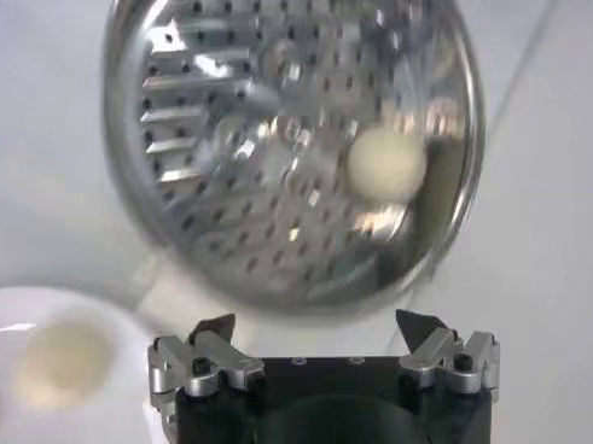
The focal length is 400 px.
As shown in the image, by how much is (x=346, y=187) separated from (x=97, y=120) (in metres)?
0.27

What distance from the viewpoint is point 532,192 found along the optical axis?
65.0cm

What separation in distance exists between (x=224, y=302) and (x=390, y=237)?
174mm

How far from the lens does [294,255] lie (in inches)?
13.83

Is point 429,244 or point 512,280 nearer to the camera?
point 429,244

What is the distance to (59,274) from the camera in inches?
15.78

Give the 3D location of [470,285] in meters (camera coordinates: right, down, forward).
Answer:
(0.266, 0.097, 0.601)

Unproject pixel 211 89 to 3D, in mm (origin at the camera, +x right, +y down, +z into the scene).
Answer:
(-66, -103, 314)

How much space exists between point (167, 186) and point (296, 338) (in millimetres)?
290

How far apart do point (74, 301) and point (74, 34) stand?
0.27 meters

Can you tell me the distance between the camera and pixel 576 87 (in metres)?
0.69

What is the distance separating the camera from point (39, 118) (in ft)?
1.29

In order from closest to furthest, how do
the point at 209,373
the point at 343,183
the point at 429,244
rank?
the point at 209,373 < the point at 429,244 < the point at 343,183

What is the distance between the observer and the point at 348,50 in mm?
359

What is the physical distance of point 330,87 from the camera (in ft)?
1.17

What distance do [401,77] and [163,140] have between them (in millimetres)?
227

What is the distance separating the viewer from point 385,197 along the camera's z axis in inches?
13.82

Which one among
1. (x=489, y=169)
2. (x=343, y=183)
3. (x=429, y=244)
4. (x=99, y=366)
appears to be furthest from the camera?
(x=489, y=169)

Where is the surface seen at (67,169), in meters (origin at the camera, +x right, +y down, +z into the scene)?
(-0.232, -0.053, 0.402)

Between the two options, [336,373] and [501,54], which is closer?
[336,373]

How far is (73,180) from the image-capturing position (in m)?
0.41

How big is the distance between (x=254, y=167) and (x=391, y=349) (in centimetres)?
36.8

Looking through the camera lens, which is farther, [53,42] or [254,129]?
[53,42]
